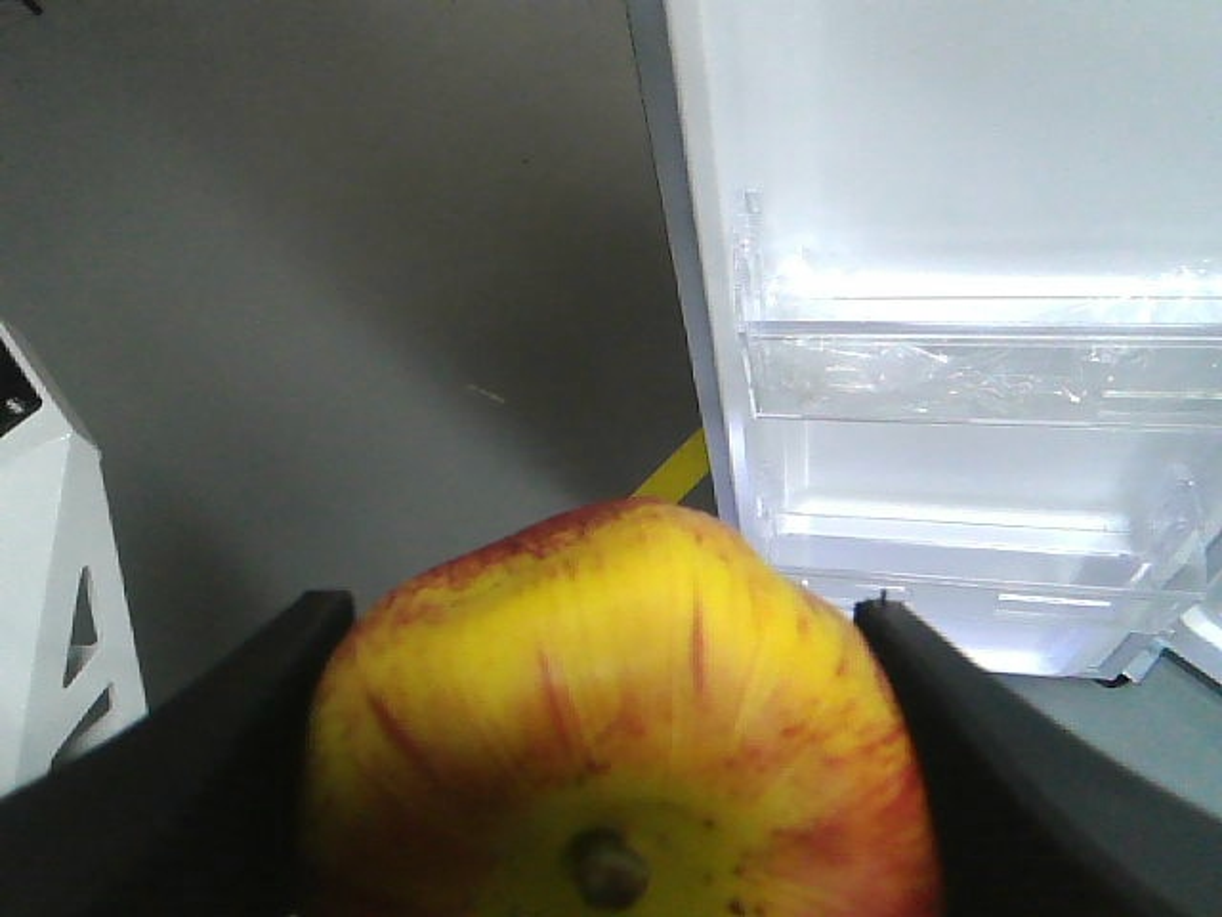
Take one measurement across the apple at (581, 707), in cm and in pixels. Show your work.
Physical size ≈ 5.5 cm
Endpoints: (312, 707), (896, 707)
Apparent size = 896 − 312 = 584 px
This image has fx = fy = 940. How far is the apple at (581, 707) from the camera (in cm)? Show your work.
Distance = focal length × physical size ÷ apparent size = 940 × 5.5 ÷ 584 = 8.9 cm
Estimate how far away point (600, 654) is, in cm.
8.9
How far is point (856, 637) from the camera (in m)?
0.103
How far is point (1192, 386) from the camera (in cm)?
42.6
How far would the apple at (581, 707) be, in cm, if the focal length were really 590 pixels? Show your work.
Distance = focal length × physical size ÷ apparent size = 590 × 5.5 ÷ 584 = 5.6 cm
